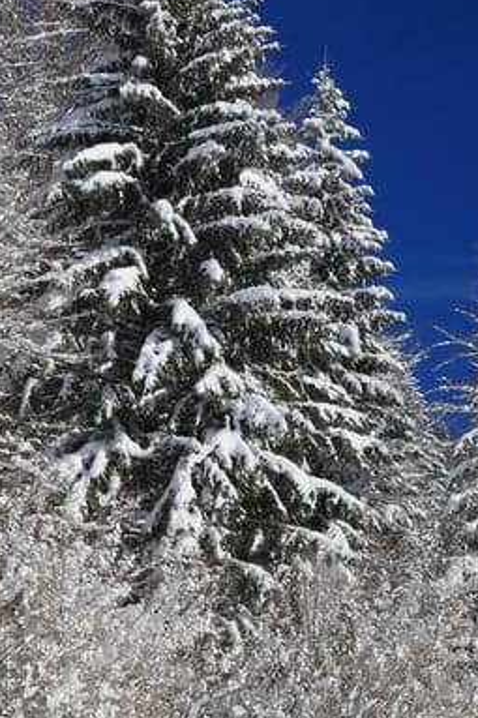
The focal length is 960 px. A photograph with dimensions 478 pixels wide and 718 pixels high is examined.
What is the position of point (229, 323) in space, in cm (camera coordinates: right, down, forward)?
(-12, -46, 1232)

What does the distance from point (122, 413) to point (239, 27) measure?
558cm

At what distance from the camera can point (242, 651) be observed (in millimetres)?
7644

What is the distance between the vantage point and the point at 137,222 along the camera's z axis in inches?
497

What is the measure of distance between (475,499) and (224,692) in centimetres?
768

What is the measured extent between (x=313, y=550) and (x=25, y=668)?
7.24 m

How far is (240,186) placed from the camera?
12.6m

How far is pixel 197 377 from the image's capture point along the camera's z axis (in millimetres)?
11882

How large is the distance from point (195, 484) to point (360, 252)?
287 inches

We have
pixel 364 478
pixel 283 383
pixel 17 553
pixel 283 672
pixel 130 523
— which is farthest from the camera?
pixel 364 478

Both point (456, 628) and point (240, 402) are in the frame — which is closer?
point (456, 628)

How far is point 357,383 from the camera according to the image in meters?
16.2

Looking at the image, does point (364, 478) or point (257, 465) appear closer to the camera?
point (257, 465)

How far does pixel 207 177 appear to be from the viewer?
41.4ft

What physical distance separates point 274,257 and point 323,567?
14.8 ft

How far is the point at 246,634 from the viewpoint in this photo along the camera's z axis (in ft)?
35.9

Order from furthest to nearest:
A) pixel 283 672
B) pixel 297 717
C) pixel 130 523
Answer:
pixel 130 523 > pixel 283 672 > pixel 297 717

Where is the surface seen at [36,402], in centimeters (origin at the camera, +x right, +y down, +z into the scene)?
(-260, 54, 1244)

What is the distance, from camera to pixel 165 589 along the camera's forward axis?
640 centimetres

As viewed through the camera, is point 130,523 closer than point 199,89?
Yes

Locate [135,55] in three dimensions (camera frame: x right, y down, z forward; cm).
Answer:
(-146, -430, 1332)

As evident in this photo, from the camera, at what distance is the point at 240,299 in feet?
39.8

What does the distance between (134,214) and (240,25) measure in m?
3.06
